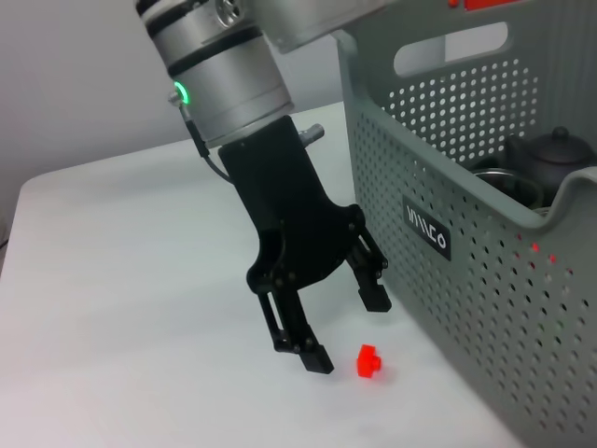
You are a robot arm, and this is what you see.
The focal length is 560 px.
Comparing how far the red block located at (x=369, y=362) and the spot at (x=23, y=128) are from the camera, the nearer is the red block located at (x=369, y=362).
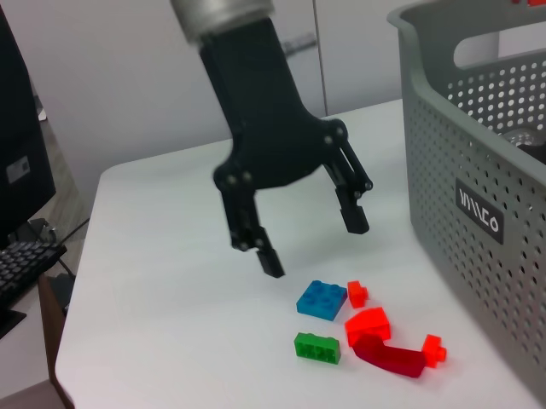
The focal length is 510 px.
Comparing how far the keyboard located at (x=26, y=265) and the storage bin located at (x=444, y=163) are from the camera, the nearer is the storage bin.
